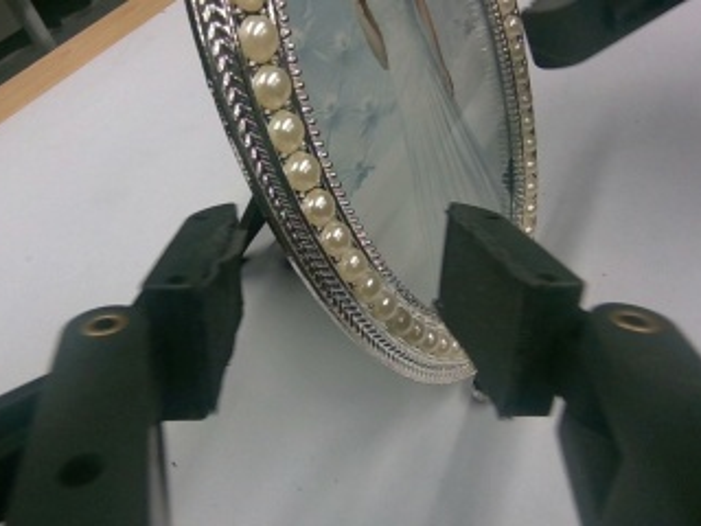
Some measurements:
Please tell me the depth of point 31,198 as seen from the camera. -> Depth: 25.7 cm.
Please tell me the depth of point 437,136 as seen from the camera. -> Depth: 14.7 cm.
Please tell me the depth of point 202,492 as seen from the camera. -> Depth: 15.5 cm.
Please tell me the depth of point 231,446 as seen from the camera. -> Depth: 16.4 cm.
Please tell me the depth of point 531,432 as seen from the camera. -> Depth: 16.1 cm.
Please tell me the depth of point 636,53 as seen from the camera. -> Depth: 29.4 cm.
